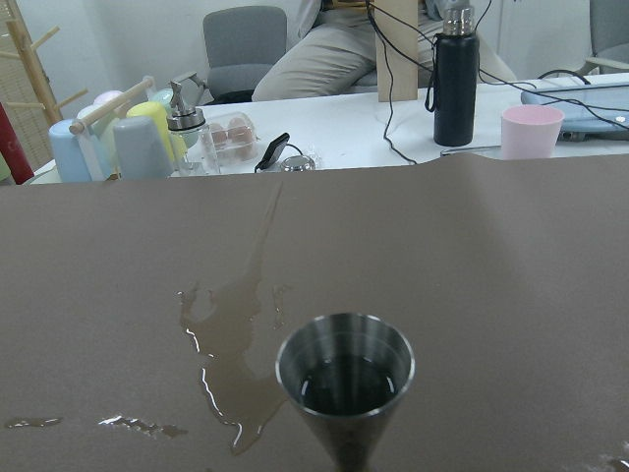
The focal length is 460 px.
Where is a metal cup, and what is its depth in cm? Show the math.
Location: (346, 366)
Opposite edges: (314, 320), (386, 424)
Apparent size = √((386 - 314)² + (424 - 320)²) = 126 px
True size ≈ 4.4 cm
Distance from the camera = focal length · true size / apparent size = 460 · 4.4 / 126 = 16.1 cm
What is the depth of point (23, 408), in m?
0.303
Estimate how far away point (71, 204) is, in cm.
56.7
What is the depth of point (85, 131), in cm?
63.6
